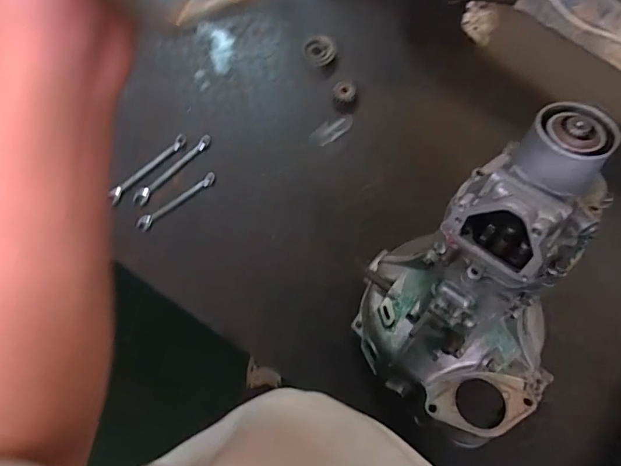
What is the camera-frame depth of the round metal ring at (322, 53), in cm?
87.4
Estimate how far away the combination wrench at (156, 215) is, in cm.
80.0
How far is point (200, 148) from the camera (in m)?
0.82
